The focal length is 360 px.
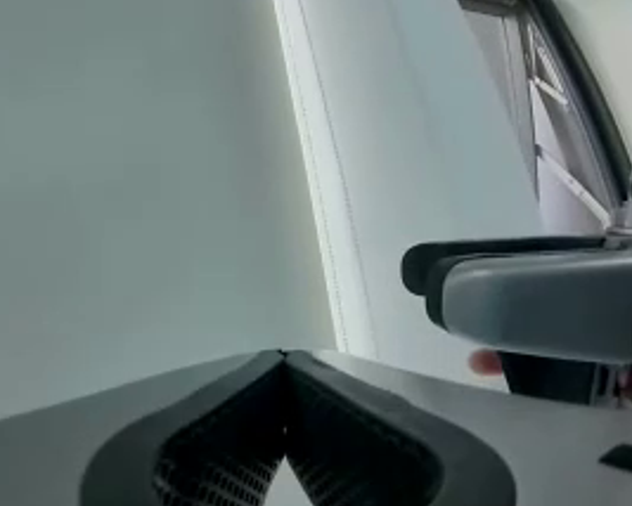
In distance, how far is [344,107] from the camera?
347 millimetres

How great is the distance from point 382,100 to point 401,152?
5.4 centimetres

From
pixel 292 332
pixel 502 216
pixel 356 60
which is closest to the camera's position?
pixel 502 216

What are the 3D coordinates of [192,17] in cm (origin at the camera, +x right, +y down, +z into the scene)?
(-16.3, -31.2, 39.3)

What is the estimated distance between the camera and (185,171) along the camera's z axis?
0.37 m

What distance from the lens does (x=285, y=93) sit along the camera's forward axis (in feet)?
1.37

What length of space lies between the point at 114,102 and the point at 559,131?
1032 mm

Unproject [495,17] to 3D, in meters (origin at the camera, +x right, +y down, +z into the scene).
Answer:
(0.534, -0.644, 0.834)

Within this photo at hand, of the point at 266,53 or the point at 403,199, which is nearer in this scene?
the point at 403,199

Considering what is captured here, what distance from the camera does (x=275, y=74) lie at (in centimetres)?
41.7

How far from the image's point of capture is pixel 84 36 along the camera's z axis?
0.34 meters

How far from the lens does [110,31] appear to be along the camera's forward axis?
0.36 metres

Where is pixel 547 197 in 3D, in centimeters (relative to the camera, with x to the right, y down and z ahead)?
(66.1, -13.5, 93.1)

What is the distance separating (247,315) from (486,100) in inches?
11.88

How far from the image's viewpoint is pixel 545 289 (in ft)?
0.34

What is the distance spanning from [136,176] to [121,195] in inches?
1.02

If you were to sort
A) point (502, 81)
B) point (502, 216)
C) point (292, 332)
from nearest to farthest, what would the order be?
point (502, 216), point (292, 332), point (502, 81)

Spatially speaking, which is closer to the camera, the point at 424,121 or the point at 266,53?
the point at 424,121

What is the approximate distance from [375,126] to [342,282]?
6.51 inches

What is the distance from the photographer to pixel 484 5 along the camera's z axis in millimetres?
781

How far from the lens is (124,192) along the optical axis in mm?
344

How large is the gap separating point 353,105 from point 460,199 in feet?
0.50

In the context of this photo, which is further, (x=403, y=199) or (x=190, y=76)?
(x=190, y=76)
